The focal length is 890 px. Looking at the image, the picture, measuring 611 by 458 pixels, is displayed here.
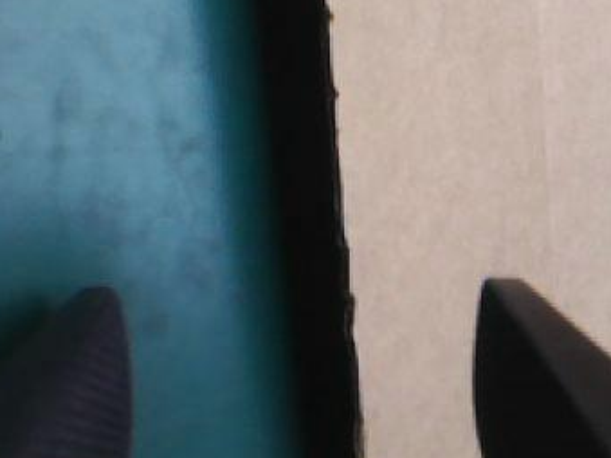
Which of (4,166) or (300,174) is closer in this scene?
(4,166)

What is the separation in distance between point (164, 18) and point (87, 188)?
2.8 centimetres

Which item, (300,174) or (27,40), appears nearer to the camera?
(27,40)

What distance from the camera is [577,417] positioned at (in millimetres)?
87

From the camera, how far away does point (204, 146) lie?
139mm

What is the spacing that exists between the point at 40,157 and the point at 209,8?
0.124 feet

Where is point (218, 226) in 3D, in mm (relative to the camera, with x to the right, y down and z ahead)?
(-14, 0, 143)

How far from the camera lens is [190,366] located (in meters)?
0.142

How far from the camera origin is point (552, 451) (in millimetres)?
94

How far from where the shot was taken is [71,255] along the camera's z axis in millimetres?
122

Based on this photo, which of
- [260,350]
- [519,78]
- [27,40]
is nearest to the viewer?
[27,40]

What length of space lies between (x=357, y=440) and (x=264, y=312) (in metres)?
0.034

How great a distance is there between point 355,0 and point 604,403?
0.314 feet

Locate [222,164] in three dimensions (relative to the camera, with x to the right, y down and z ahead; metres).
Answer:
(-0.013, -0.010, 0.142)

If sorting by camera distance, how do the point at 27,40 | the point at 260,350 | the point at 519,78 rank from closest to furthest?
the point at 27,40
the point at 260,350
the point at 519,78

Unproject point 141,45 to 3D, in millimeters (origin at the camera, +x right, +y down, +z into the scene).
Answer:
(-24, -26, 126)

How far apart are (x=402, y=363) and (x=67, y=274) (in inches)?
3.25

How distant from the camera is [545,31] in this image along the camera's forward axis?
0.718ft

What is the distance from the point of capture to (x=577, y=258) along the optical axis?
0.243m

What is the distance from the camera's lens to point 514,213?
21.5 cm

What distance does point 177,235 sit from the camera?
0.137 meters

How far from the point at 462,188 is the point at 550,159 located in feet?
0.141
